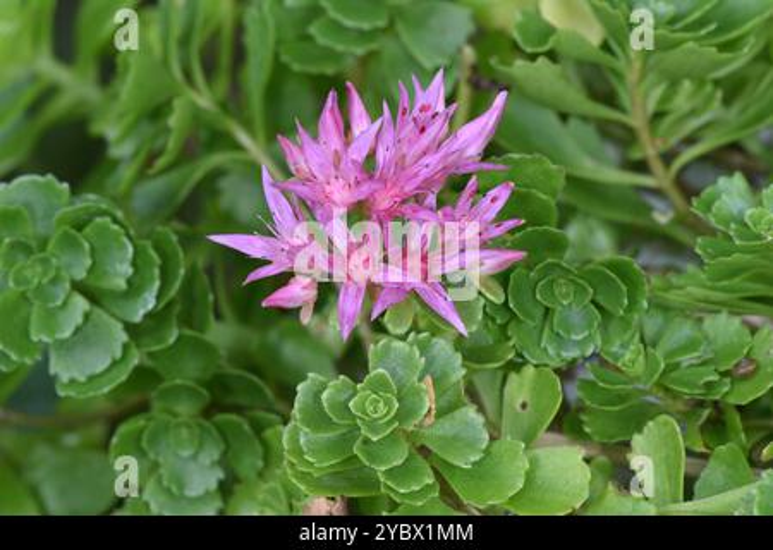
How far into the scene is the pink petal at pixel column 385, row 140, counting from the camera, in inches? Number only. 10.8
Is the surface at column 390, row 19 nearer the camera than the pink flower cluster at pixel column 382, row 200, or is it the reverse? pink flower cluster at pixel column 382, row 200
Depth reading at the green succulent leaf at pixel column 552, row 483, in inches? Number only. 11.2
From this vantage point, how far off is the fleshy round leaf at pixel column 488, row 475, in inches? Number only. 11.1
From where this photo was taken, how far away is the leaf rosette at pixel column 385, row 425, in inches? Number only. 10.9
